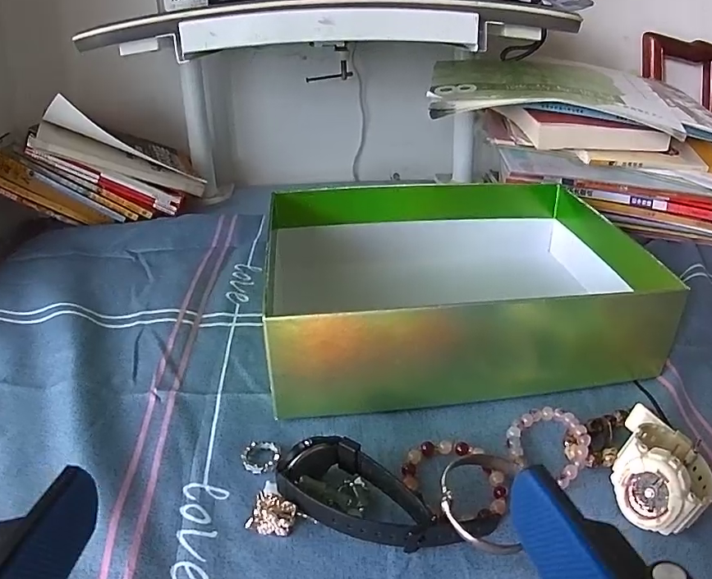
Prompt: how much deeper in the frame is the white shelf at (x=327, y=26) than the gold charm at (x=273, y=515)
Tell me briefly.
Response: 14.2 centimetres more distance.

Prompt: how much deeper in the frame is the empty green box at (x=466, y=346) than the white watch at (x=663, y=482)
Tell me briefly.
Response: 7.6 centimetres more distance.

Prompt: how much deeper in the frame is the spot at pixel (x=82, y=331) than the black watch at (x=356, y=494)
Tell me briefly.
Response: 12.4 centimetres more distance.

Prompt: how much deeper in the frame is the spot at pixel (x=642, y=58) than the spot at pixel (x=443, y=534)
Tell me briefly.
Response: 43.6 centimetres more distance.

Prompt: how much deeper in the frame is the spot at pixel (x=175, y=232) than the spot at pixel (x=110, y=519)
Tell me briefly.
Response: 30.1 centimetres more distance.

